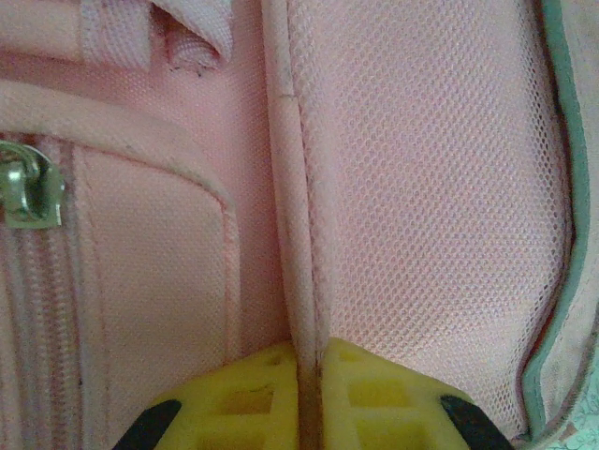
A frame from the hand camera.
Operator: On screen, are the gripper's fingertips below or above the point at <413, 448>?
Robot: above
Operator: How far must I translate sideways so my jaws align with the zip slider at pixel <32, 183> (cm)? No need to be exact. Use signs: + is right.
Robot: -6
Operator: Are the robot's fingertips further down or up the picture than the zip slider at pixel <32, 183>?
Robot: down
